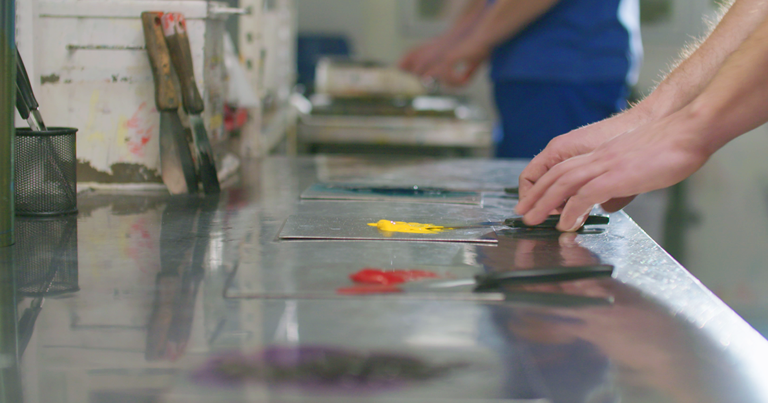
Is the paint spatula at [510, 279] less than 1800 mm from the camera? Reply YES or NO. YES
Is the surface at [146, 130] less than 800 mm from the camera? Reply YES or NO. NO
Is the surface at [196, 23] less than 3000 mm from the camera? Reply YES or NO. YES
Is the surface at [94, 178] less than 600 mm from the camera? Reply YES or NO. NO
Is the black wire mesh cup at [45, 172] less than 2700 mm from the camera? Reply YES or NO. YES
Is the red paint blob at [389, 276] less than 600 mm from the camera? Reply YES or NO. NO
